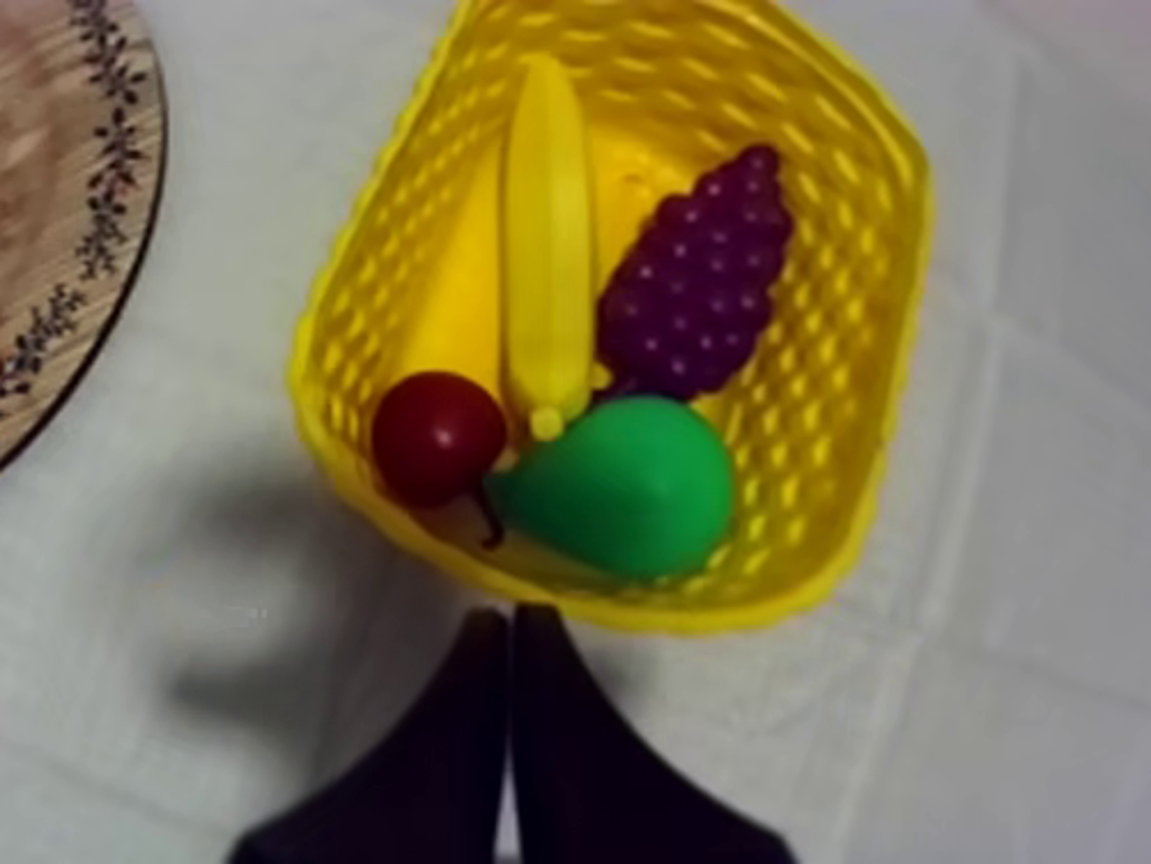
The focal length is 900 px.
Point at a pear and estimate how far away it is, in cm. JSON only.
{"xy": [623, 488], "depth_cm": 28.0}
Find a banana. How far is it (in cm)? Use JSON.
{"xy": [545, 228], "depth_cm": 32.5}
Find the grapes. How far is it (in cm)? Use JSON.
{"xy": [697, 272], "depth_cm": 32.3}
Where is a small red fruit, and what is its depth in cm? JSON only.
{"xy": [437, 437], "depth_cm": 28.5}
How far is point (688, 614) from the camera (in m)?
0.239
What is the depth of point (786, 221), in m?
0.337
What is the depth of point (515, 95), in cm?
32.7
